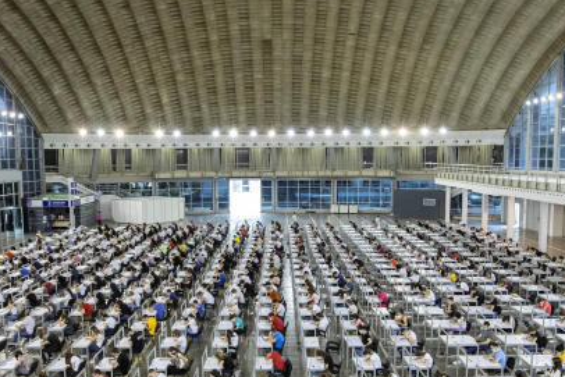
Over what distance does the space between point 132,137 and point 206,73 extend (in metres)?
9.26

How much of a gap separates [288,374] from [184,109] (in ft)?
132

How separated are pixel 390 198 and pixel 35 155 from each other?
1209 inches

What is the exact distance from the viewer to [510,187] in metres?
33.7

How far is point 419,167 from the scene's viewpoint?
54.6m

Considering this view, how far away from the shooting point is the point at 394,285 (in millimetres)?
22517

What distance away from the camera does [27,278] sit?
2374 centimetres

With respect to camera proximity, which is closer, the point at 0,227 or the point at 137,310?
the point at 137,310

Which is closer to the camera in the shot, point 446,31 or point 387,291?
point 387,291

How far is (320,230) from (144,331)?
2727 centimetres

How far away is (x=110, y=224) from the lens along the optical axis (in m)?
47.7

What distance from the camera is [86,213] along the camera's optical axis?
48.5 m

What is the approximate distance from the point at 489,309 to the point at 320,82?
3366cm

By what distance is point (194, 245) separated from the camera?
33.9 m

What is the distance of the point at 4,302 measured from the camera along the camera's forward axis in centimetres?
2050

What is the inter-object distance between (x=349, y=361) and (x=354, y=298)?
4.96 meters

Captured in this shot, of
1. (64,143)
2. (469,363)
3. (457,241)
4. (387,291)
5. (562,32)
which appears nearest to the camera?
(469,363)

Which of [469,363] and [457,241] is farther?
[457,241]

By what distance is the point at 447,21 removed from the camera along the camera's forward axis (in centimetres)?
4366

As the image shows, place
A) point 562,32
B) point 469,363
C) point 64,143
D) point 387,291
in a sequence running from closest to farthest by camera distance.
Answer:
point 469,363 < point 387,291 < point 562,32 < point 64,143

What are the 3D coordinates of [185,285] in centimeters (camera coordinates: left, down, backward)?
(369, 377, -2316)

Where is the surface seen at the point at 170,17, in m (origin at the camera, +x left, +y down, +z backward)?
(7.78, -11.72, -43.70)

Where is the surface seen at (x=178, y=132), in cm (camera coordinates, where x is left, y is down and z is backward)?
(888, -459, -5308)
